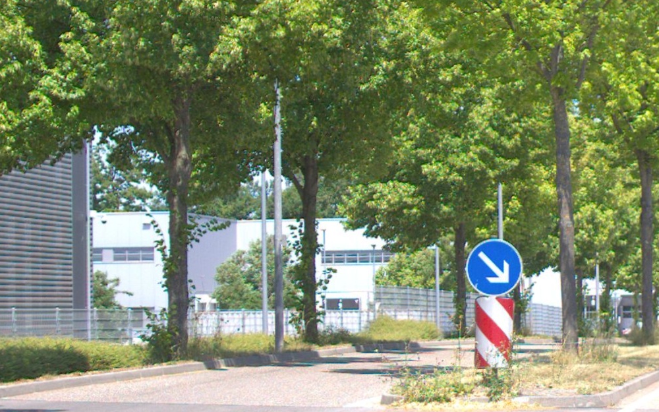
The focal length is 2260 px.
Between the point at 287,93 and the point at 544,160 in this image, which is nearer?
the point at 287,93

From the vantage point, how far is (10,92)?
32804mm

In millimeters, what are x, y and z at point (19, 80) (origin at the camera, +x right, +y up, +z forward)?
(-4432, 1789, 32635)

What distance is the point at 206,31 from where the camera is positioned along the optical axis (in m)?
31.2

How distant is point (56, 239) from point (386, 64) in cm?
2831

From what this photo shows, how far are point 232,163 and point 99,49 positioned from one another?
32.3ft

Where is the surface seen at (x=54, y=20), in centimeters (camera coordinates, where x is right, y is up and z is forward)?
(-415, 279, 3446)

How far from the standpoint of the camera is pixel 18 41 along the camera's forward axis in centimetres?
3249

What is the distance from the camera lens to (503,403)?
22928 millimetres

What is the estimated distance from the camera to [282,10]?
32.2 meters

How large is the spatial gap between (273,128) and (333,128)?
4.85 meters

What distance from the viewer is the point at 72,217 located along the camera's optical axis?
208 ft

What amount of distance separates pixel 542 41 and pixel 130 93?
6104mm

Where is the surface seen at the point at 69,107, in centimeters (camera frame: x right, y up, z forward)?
(-374, 140, 3277)

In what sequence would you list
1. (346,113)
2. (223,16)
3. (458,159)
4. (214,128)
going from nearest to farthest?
(223,16)
(214,128)
(346,113)
(458,159)

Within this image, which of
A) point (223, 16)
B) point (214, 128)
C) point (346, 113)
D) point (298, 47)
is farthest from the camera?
point (346, 113)

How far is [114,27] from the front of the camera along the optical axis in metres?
32.9

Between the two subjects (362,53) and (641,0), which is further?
(362,53)

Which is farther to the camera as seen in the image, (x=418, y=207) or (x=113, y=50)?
(x=418, y=207)

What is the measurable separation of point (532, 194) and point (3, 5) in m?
38.2

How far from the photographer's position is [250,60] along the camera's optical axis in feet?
101

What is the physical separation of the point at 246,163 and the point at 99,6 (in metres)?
9.94

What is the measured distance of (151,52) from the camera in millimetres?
31656
